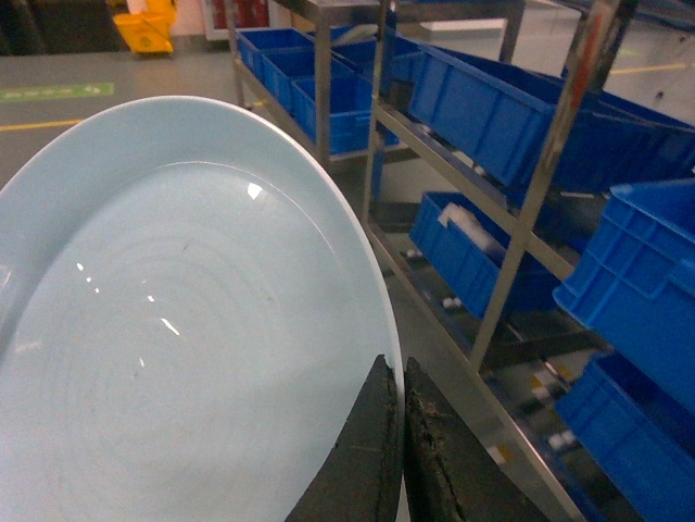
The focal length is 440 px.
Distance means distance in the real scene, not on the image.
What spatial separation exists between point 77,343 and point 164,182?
0.205 feet

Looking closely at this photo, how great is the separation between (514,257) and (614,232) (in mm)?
342

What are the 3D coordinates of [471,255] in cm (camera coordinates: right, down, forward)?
(31.2, -3.9, 116.4)

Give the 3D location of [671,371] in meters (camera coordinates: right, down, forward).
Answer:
(0.345, 0.111, 0.471)

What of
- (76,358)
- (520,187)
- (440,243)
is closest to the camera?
(76,358)

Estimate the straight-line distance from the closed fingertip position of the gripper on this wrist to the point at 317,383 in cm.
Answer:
2.5

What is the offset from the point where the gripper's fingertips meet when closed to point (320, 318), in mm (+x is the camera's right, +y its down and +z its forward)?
(-18, -10, 17)

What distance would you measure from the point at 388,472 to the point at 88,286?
129mm

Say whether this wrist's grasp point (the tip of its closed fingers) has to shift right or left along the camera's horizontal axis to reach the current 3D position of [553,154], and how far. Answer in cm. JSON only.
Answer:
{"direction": "right", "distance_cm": 31.2}

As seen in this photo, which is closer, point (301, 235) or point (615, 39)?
point (301, 235)

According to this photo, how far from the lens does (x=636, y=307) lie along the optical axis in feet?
1.595

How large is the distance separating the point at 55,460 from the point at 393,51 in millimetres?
1184

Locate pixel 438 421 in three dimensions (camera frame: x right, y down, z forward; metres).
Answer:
(0.015, 0.027, 0.077)

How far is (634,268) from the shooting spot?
1.571 ft

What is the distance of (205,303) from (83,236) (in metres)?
0.060

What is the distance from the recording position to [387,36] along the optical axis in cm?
111.1

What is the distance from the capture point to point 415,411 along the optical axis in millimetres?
80

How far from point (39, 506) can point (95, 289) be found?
6.7cm

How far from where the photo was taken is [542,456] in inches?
35.13

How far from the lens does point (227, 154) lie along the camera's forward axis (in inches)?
5.32

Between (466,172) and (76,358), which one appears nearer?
(76,358)

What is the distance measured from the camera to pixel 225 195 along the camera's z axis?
0.137 metres

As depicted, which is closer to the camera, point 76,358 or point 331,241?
point 331,241

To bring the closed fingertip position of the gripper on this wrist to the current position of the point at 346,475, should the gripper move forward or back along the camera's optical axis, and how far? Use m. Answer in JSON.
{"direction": "back", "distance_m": 0.036}

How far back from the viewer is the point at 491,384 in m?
1.016

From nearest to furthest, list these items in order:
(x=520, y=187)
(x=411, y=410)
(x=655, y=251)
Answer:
1. (x=411, y=410)
2. (x=655, y=251)
3. (x=520, y=187)

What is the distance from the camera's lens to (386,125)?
1187 millimetres
